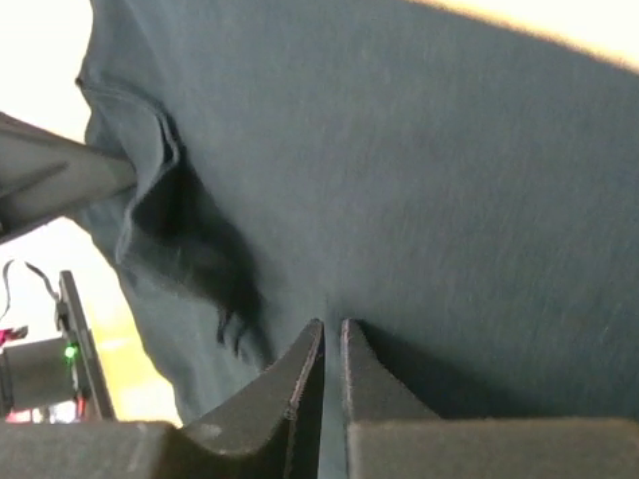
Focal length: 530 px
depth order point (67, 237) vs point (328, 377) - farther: point (67, 237)
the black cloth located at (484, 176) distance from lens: 10.6cm
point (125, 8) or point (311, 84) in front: point (311, 84)
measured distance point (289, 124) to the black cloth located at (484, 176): 7.2cm
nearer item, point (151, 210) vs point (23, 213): point (151, 210)
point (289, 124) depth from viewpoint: 16.0cm
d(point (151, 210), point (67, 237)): 38.6cm
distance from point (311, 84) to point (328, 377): 8.7cm
